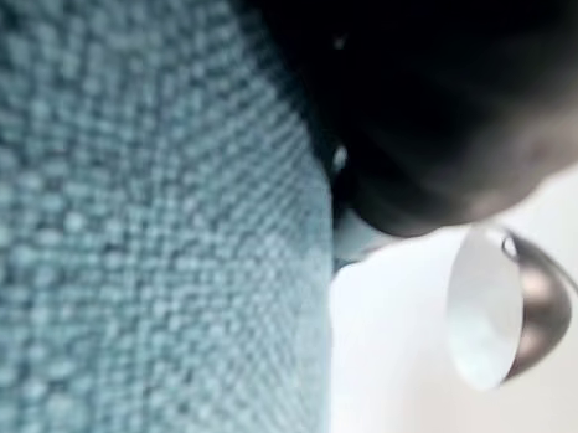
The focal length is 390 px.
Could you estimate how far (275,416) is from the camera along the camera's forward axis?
7.6 centimetres

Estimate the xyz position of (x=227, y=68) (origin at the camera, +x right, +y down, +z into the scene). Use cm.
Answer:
(-1.0, -2.3, 6.3)

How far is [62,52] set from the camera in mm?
50

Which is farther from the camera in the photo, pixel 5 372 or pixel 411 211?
pixel 411 211

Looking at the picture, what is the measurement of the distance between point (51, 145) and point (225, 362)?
4.1 cm

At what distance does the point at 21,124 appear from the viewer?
0.05 meters

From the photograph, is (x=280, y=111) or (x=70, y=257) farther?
(x=280, y=111)

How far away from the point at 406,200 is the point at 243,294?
0.04 m

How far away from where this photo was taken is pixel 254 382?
7.1cm

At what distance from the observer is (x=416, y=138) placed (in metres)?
0.07

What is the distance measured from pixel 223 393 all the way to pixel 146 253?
0.092 ft

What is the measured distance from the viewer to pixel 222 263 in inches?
2.57

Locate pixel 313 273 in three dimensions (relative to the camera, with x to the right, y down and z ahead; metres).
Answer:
(0.005, 0.013, 0.085)

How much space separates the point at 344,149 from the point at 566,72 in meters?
0.04

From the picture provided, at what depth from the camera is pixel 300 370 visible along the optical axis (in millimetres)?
83

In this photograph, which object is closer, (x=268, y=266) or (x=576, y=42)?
(x=576, y=42)

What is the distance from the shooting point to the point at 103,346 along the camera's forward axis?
0.05m

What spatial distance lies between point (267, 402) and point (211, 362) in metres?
0.02

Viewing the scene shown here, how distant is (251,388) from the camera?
7.1 cm

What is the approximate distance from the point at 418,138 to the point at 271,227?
3.1 centimetres

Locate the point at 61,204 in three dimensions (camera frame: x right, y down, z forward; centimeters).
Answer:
(-2.8, -0.1, 5.0)
